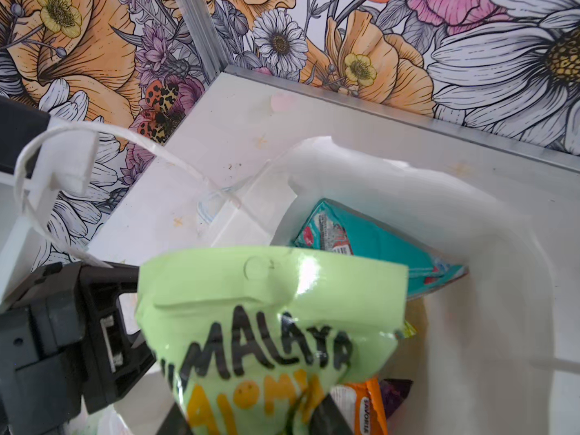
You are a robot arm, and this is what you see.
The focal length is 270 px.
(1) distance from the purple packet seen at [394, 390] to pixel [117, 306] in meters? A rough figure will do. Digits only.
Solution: 0.25
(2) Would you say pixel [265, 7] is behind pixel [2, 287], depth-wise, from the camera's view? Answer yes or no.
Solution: yes
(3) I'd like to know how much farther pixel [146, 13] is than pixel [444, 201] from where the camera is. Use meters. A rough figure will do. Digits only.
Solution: 0.33
